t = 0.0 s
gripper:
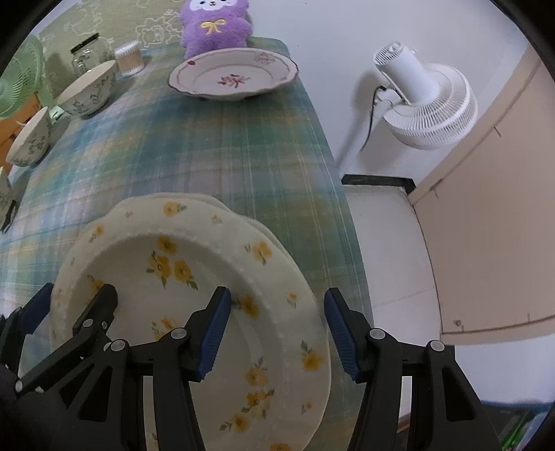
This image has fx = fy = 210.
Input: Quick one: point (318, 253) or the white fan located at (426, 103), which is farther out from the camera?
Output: the white fan located at (426, 103)
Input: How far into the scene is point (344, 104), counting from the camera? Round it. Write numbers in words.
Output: fifty-eight centimetres
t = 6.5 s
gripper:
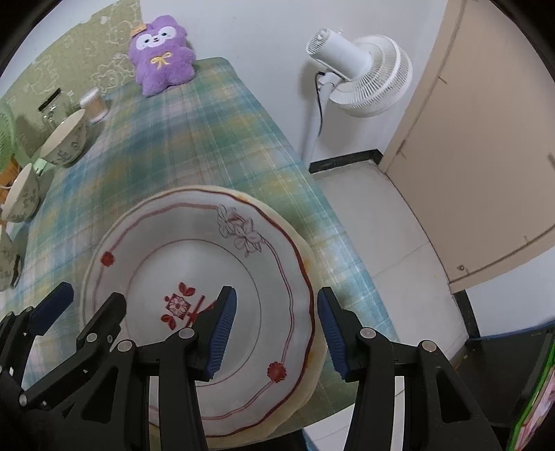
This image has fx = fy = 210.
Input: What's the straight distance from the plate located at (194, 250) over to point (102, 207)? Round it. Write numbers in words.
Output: eighteen centimetres
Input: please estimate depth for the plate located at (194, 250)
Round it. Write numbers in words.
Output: sixteen centimetres
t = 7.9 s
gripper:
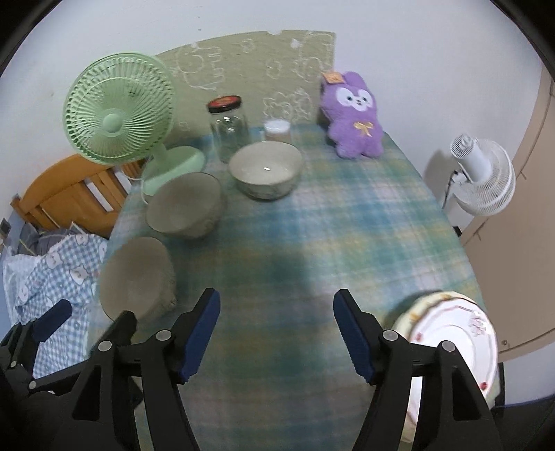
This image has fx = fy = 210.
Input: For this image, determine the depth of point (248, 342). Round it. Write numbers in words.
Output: twenty-five centimetres
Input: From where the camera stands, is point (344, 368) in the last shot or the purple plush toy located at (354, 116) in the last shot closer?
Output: point (344, 368) in the last shot
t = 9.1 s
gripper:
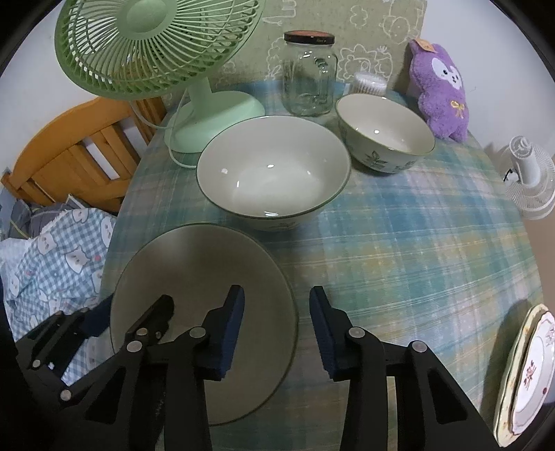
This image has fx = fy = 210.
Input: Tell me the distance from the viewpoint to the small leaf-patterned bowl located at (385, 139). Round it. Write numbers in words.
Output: twenty-four centimetres
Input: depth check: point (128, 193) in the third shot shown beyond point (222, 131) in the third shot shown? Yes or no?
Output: yes
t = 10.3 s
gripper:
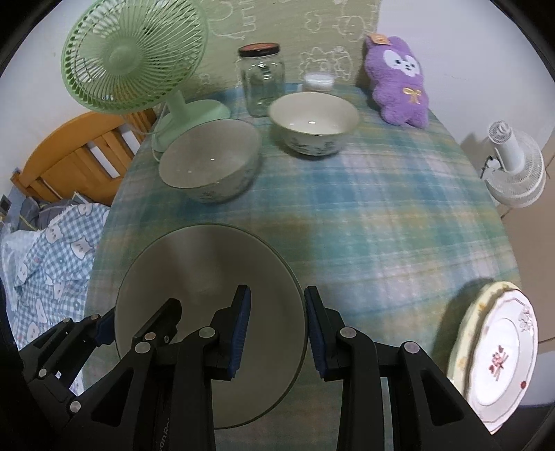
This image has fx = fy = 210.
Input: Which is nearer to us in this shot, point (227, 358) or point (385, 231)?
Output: point (227, 358)
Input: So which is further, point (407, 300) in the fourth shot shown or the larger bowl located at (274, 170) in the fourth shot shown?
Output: the larger bowl located at (274, 170) in the fourth shot shown
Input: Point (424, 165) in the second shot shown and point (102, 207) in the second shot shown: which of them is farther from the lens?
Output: point (424, 165) in the second shot shown
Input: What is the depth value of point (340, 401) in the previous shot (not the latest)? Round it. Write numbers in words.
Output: fourteen centimetres
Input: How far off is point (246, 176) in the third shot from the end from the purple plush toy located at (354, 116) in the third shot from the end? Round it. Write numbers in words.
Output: twenty-seven centimetres
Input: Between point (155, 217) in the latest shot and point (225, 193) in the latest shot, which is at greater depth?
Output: point (155, 217) in the latest shot
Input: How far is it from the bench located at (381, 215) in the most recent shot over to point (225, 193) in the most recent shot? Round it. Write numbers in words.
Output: nineteen centimetres
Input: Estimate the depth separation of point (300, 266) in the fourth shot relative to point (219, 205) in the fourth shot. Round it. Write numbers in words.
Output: five centimetres
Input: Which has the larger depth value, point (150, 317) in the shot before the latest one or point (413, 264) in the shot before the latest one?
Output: point (413, 264) in the shot before the latest one
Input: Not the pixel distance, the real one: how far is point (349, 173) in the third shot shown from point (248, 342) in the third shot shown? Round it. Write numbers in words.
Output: thirty-seven centimetres
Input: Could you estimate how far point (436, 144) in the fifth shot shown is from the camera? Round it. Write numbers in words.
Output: thirty-one centimetres
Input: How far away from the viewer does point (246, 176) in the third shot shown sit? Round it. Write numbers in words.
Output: thirty-six centimetres
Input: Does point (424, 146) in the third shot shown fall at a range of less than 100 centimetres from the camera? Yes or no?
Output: yes
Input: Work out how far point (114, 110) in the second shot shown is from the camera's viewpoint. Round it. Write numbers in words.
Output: thirty-one centimetres
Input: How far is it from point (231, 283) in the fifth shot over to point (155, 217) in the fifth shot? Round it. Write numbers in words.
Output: twenty centimetres
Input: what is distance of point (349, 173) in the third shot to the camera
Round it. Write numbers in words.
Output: forty-one centimetres
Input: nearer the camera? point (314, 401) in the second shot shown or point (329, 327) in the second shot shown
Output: point (329, 327) in the second shot shown
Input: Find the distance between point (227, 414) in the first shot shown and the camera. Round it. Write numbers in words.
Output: ten centimetres
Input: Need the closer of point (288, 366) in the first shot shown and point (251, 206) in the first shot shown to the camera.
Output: point (288, 366) in the first shot shown
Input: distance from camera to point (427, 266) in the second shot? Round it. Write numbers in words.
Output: ninety-four centimetres
